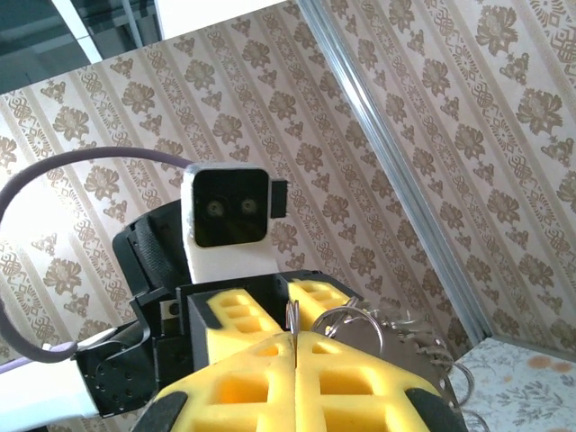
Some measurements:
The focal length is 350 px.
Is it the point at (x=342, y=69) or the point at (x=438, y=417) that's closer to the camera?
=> the point at (x=438, y=417)
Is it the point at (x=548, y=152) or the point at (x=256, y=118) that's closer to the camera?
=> the point at (x=548, y=152)
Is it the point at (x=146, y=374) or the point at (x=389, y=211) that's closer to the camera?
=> the point at (x=146, y=374)
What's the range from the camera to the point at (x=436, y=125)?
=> 0.699 m
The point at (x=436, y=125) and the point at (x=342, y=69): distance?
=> 0.274 m
